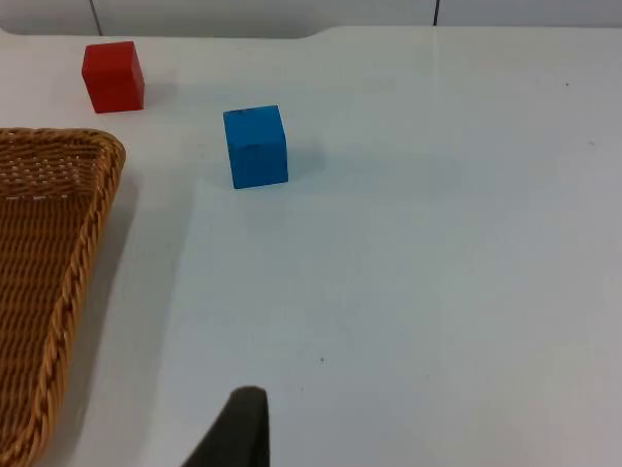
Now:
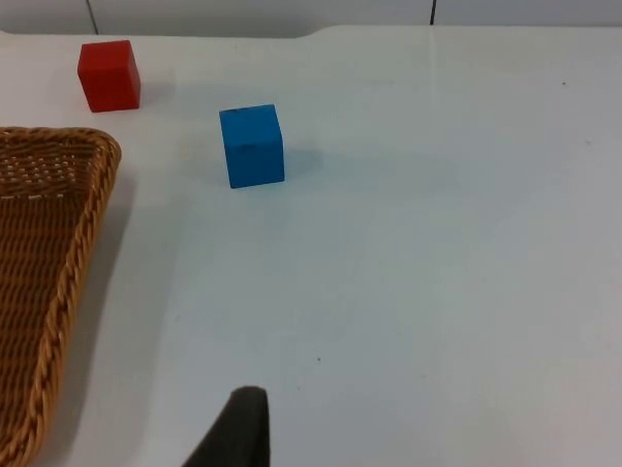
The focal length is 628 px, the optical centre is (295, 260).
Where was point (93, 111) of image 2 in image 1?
[97, 112]
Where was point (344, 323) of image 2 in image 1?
[348, 324]
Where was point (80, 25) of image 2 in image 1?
[83, 26]
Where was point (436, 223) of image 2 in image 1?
[440, 223]
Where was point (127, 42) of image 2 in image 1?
[131, 44]
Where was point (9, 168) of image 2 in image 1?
[14, 169]
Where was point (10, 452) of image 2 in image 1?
[16, 451]
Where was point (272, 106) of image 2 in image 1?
[275, 107]
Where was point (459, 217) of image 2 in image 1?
[462, 217]
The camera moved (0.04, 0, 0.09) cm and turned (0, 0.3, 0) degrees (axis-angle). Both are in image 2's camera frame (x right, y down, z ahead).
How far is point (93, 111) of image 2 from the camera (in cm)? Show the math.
Match in image 1: (97, 112)
Lens distortion: small
Corrected for the turn = (97, 112) rotated by (0, -0.3, 0) degrees = (93, 112)
Parallax in y = 112 - 111 = 1 px, too small to triangulate
Estimated depth: about 64.3 cm
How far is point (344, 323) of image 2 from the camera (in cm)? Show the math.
Match in image 1: (348, 324)
Lens distortion: small
Corrected for the turn = (348, 324) rotated by (0, -0.3, 0) degrees = (345, 324)
Parallax in x = 345 - 344 = 1 px, too small to triangulate
Estimated depth: about 46.7 cm
